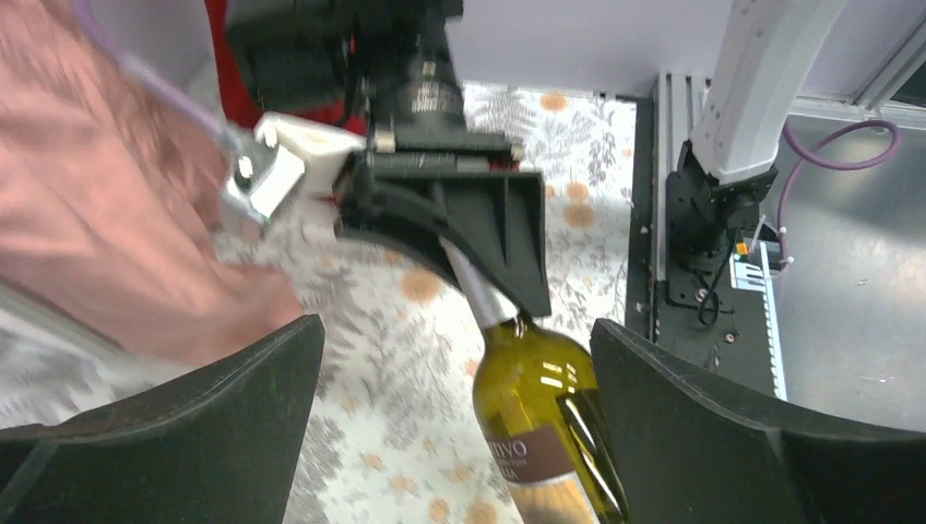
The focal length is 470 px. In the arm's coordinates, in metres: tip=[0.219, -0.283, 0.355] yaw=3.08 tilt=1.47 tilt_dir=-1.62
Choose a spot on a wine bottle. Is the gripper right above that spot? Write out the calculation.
Wine bottle: pixel (535, 388)
Spot straight below the gripper: (475, 497)
Gap right in the picture ≈ 0.034 m
Gap up in the picture ≈ 0.014 m
Picture right, in the arm's axes = (cos(yaw), sin(yaw)) = (cos(3.08), sin(3.08)) = (-0.998, 0.062)
Picture up, in the arm's axes = (-sin(yaw), cos(yaw)) = (-0.062, -0.998)
Move = gap right × picture right + gap up × picture up = 0.034 × (-0.998, 0.062) + 0.014 × (-0.062, -0.998) = (-0.035, -0.012) m
Target = tip + move = (0.219, -0.283) + (-0.035, -0.012) = (0.184, -0.295) m
Distance to move = √((-0.035)² + (-0.012)²) = 0.037 m
Lined up (within 0.02 m)? 0.037 ≥ 0.02, so no
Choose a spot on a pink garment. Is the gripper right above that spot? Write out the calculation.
Pink garment: pixel (114, 169)
Spot straight below the gripper: (475, 497)
Gap right in the picture ≈ -0.224 m
Gap up in the picture ≈ 0.148 m
Picture right, in the arm's axes = (cos(yaw), sin(yaw)) = (cos(3.08), sin(3.08)) = (-0.998, 0.062)
Picture up, in the arm's axes = (-sin(yaw), cos(yaw)) = (-0.062, -0.998)
Move = gap right × picture right + gap up × picture up = -0.224 × (-0.998, 0.062) + 0.148 × (-0.062, -0.998) = (0.214, -0.162) m
Target = tip + move = (0.219, -0.283) + (0.214, -0.162) = (0.433, -0.445) m
Distance to move = √(0.214² + (-0.162)²) = 0.268 m
Lined up (within 0.02 m)? 0.268 ≥ 0.02, so no
